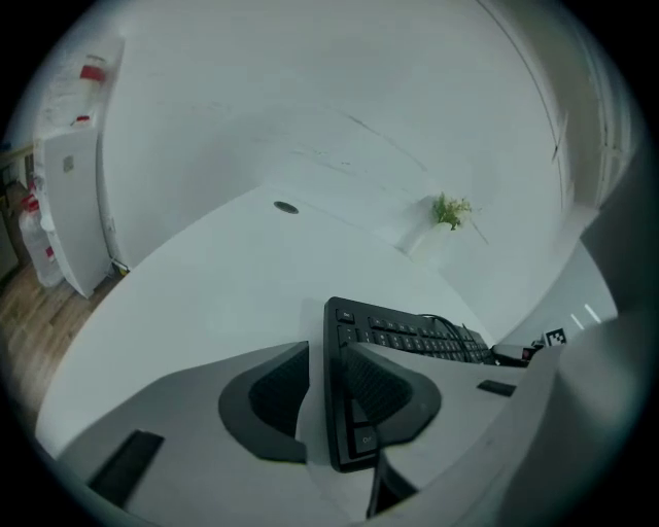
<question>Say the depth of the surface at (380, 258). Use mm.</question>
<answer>Approximately 437 millimeters.</answer>
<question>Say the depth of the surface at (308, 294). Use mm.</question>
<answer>Approximately 208 millimeters.</answer>
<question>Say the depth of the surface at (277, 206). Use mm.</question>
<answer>Approximately 380 millimeters.</answer>
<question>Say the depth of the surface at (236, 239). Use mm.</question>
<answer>Approximately 220 millimeters.</answer>
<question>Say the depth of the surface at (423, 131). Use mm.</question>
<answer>Approximately 386 millimeters.</answer>
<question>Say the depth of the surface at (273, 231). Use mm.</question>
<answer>Approximately 285 millimeters.</answer>
